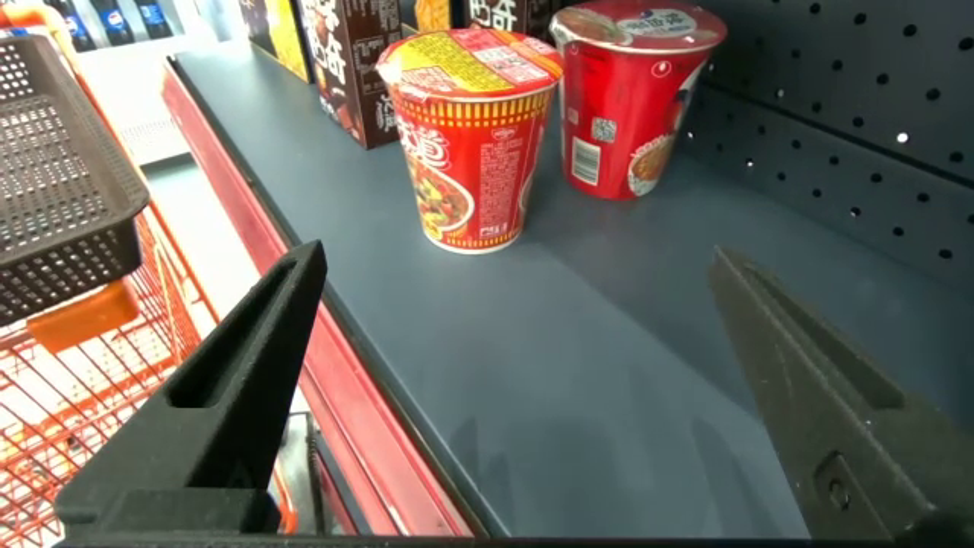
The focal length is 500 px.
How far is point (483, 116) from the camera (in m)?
0.24
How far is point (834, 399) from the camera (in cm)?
8.0
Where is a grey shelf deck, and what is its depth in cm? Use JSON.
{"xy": [550, 344], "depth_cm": 26.5}
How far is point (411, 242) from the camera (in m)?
0.32
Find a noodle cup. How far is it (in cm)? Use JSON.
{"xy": [472, 76], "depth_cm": 25.2}
